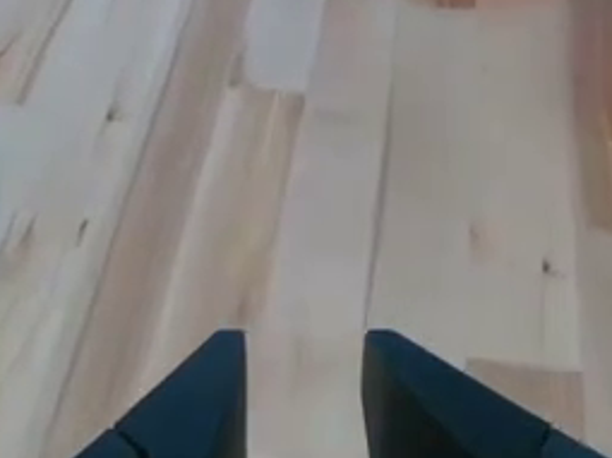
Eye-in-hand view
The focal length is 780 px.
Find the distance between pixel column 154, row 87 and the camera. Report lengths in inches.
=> Roughly 16.9 in.
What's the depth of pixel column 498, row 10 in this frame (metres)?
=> About 0.465 m from the camera.
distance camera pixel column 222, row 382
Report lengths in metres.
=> Approximately 0.086 m.
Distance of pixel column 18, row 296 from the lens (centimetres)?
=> Roughly 34.9 cm from the viewpoint.
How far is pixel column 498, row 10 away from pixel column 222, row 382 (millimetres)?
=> 423 mm or so.
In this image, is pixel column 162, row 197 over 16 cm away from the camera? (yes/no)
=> Yes.
